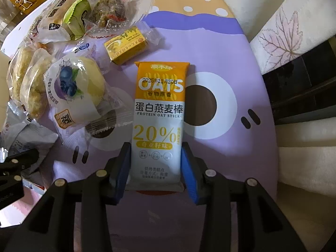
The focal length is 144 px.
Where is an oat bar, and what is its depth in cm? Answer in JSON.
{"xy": [160, 116], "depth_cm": 11.3}
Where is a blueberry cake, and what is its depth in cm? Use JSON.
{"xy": [77, 92], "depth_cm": 11.5}
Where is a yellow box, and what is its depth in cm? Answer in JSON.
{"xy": [126, 46], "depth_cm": 13.4}
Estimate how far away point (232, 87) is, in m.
0.134
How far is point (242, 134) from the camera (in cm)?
12.5
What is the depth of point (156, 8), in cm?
16.3
